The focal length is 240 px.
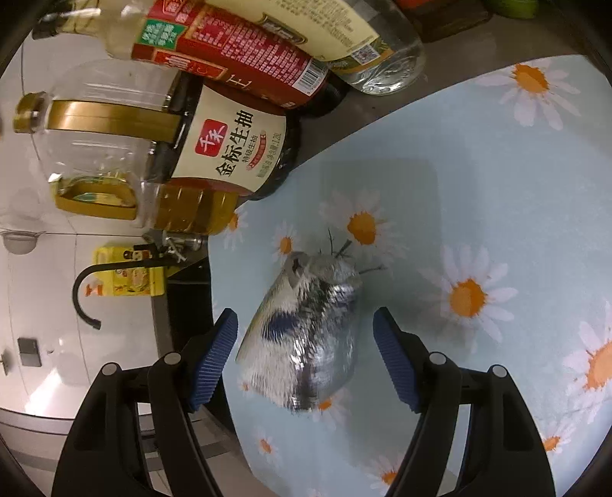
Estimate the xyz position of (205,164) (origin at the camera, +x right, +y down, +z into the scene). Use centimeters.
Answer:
(-7.0, -6.4, 15.0)

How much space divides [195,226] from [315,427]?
259 mm

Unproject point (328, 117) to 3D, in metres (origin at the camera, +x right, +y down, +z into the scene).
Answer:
(0.020, -0.108, 0.162)

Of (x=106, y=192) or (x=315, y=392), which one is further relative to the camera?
(x=106, y=192)

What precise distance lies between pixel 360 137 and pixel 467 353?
14.7cm

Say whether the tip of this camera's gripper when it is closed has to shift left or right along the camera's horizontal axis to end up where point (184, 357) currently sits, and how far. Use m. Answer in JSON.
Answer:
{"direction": "left", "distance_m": 0.046}

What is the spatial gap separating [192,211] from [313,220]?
0.516 feet

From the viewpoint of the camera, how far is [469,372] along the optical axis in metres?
0.060

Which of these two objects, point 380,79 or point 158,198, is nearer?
point 380,79

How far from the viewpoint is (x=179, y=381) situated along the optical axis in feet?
0.213

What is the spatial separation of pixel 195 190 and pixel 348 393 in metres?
0.240

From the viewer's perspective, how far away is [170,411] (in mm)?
48

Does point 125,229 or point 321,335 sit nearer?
point 321,335

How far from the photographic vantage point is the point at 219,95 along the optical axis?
0.424 ft

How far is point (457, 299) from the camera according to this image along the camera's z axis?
9.8 centimetres

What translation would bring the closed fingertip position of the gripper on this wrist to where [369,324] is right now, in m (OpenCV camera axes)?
(0.040, 0.007, 0.007)

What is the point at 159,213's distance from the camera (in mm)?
225

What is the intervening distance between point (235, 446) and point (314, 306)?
0.391m

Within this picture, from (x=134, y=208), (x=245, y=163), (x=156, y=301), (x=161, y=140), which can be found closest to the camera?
(x=161, y=140)

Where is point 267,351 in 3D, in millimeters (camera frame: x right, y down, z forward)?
(-19, 53, 119)

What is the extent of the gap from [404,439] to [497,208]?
148 millimetres

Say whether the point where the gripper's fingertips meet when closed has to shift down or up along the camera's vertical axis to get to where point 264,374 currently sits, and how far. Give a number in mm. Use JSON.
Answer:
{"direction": "down", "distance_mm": 30}

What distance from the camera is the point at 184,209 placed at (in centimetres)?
24.0

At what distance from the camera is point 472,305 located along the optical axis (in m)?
0.092

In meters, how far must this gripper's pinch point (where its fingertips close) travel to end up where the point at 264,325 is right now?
0.023

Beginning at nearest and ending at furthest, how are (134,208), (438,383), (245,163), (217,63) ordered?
(438,383)
(217,63)
(245,163)
(134,208)

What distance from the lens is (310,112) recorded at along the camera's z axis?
6.37 inches
